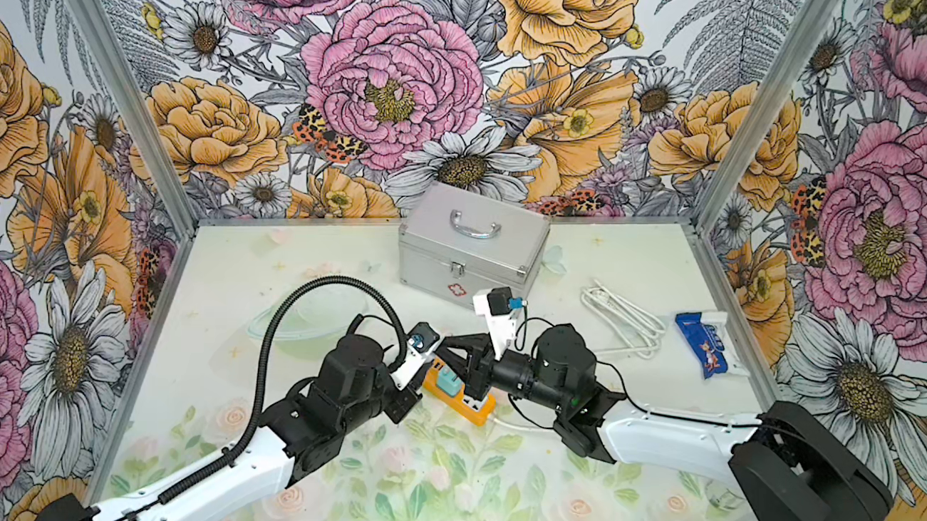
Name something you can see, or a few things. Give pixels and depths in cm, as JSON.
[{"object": "blue snack packet", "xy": [706, 341], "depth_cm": 99.6}, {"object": "white power strip cable", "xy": [640, 331], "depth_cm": 103.1}]
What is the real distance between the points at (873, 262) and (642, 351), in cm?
37.1
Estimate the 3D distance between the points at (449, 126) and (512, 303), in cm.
50.0
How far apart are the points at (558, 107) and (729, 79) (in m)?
0.314
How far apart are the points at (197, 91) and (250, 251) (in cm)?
34.6
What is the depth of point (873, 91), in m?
0.804
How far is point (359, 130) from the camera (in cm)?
108.8
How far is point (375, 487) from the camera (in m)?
0.864
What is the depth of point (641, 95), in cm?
103.7
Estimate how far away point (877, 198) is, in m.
0.799
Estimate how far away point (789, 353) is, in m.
0.999
